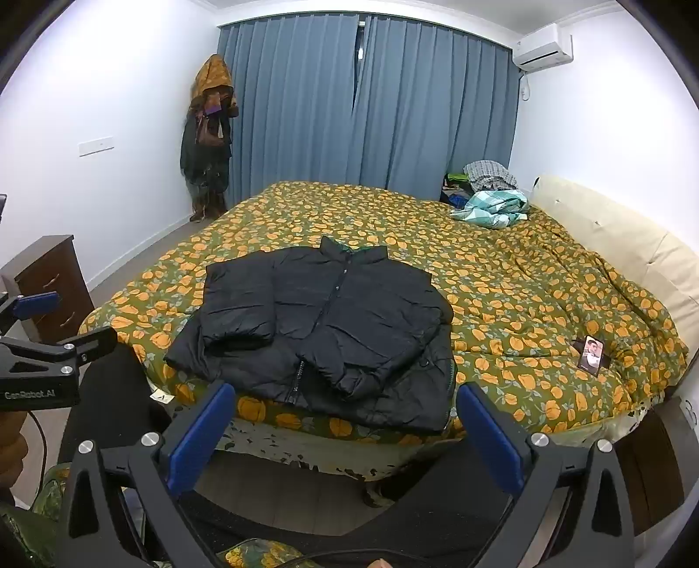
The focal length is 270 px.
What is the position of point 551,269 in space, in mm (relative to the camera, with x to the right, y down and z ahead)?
(886, -136, 885)

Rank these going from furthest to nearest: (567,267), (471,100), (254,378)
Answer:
(471,100) > (567,267) > (254,378)

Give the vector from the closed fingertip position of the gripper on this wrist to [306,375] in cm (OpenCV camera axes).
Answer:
(-5.8, 7.8, 27.1)

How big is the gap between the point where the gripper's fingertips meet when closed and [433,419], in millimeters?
295

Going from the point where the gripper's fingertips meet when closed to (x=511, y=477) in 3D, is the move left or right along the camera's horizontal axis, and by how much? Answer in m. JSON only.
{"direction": "right", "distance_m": 0.056}

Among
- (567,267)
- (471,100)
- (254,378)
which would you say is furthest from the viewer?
(471,100)

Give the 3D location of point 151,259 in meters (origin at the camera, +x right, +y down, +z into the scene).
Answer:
(-1.609, -0.350, 1.822)

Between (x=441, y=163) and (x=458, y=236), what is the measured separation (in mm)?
1508

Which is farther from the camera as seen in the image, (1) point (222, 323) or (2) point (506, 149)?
(2) point (506, 149)

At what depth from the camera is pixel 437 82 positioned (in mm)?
1837

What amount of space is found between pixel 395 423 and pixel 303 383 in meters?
0.149

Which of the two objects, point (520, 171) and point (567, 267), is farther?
point (520, 171)

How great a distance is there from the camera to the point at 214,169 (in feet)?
7.267

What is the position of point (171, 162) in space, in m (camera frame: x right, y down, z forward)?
(-1.663, -1.344, 1.942)

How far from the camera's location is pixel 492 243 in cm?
123.0

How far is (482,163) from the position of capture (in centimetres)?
219.4

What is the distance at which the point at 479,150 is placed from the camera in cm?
222.0

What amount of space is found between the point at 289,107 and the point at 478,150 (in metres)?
1.996

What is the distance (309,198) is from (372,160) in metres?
1.336

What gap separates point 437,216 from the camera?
61.30 inches

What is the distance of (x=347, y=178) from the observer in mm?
2531

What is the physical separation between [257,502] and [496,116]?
3419 mm

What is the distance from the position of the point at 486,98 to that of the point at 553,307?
2.504m

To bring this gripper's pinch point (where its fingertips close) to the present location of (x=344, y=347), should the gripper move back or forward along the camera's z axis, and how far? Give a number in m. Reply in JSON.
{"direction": "forward", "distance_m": 0.285}

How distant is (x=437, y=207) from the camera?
175.1 centimetres

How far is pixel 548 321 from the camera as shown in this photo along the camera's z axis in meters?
0.677
